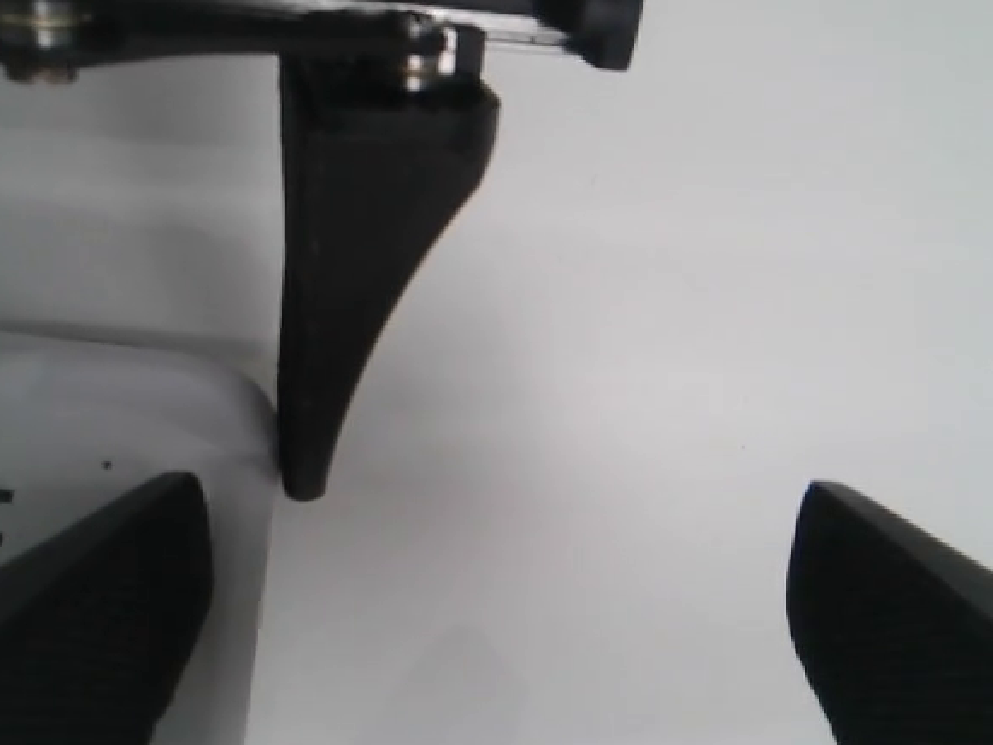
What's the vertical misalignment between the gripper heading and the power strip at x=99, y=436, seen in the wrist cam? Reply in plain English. Jog 0.014 metres up.
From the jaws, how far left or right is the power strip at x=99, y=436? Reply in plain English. 0.062 metres left or so.
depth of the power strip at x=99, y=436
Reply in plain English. Looks like 0.132 metres.
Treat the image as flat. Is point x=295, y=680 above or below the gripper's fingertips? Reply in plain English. In the image, point x=295, y=680 is below the gripper's fingertips.
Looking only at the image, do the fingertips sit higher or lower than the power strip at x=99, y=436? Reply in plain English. In the image, the fingertips appear lower than the power strip at x=99, y=436.
